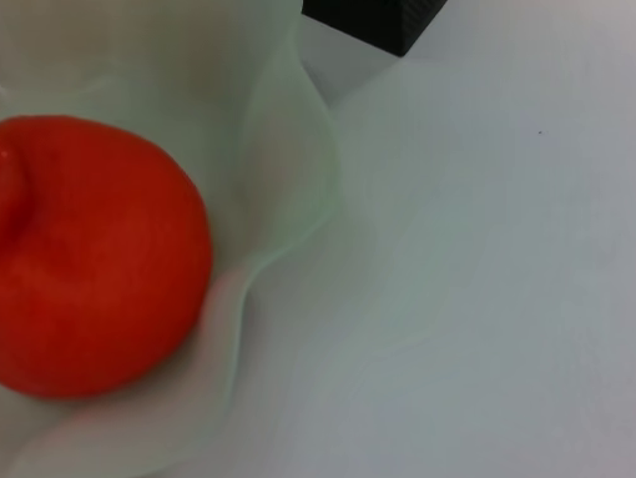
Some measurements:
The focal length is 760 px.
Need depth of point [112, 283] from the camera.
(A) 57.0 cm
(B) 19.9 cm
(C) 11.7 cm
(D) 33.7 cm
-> (B)
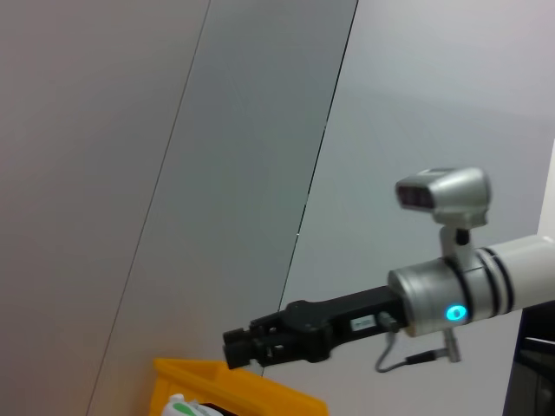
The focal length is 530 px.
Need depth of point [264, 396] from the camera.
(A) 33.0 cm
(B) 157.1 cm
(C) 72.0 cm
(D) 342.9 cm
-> (C)
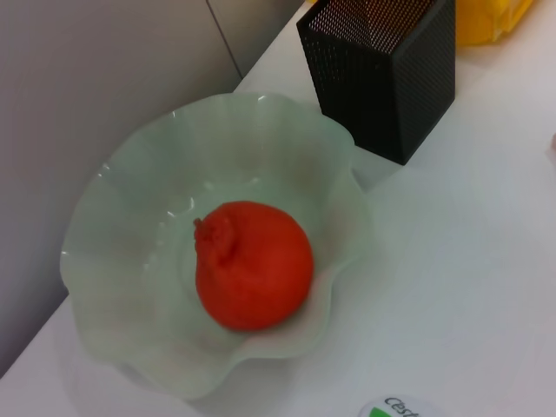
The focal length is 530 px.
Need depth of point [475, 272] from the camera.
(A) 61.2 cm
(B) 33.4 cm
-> (B)
